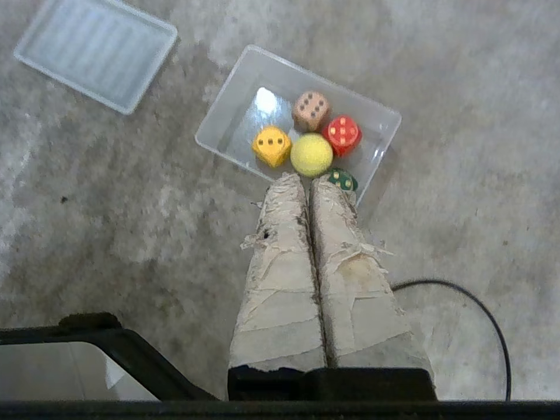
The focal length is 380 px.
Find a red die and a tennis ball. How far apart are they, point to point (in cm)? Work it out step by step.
Red die: at (343, 135), depth ≈ 56.8 cm
Tennis ball: at (312, 149), depth ≈ 56.5 cm
Difference across the image ≈ 5.3 cm
Depth difference = 56.8 − 56.5 = 0.3 cm
Straight-line distance = √(difference across the image² + depth difference²) = √(5.3² + 0.3²) = 5.3 cm
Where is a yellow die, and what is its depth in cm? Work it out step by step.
Position in the image: (270, 144)
Edges: (257, 135), (287, 156)
Apparent size = √((287 − 257)² + (156 − 135)²) = 37 px
Real size ≈ 5.6 cm
Distance from the camera = focal length × real size ÷ apparent size = 380 × 5.6 ÷ 37 = 57.5 cm
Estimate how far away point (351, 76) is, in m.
0.636
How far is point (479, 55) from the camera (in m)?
0.622
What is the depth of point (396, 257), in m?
0.589
